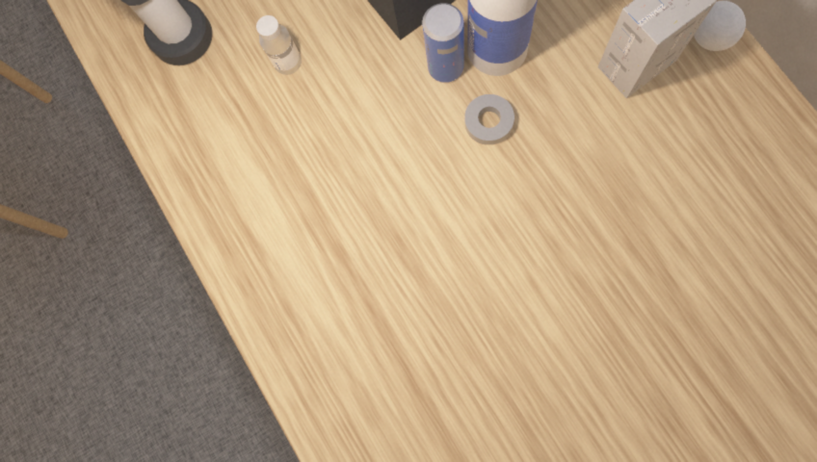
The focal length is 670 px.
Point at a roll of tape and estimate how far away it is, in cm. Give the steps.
Position in the image: (494, 107)
Edge pixels: (489, 94), (489, 144)
Span in pixels = 144 - 94 = 50 px
Physical span ≈ 7.4 cm
Depth = focal length · physical span / span in pixels = 670 · 7.4 / 50 = 99.2 cm
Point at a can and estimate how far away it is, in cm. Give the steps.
Position in the image: (444, 41)
Edge pixels: (425, 42), (462, 42)
Span in pixels = 462 - 425 = 37 px
Physical span ≈ 4.9 cm
Depth = focal length · physical span / span in pixels = 670 · 4.9 / 37 = 88.7 cm
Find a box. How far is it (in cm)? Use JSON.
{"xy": [649, 39], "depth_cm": 80.8}
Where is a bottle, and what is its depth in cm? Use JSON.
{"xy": [278, 45], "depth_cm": 92.9}
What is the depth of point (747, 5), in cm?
146.7
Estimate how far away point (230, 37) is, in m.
1.029
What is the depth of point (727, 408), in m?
0.859
